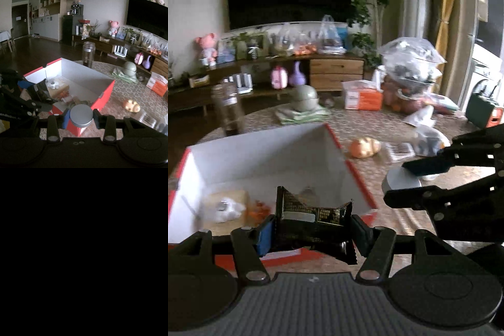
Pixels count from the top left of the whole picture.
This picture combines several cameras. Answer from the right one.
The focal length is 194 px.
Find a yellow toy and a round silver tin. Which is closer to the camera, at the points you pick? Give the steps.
Yellow toy: pixel (364, 147), depth ≈ 42.2 cm
Round silver tin: pixel (399, 181), depth ≈ 17.3 cm
Depths: 17.3 < 42.2
Closer to the camera: round silver tin
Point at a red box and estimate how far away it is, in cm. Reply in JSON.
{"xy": [356, 176], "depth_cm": 25.9}
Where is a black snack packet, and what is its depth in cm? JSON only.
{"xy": [312, 219], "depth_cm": 13.2}
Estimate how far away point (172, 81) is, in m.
1.580
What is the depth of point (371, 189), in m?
0.383
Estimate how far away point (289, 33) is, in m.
1.414
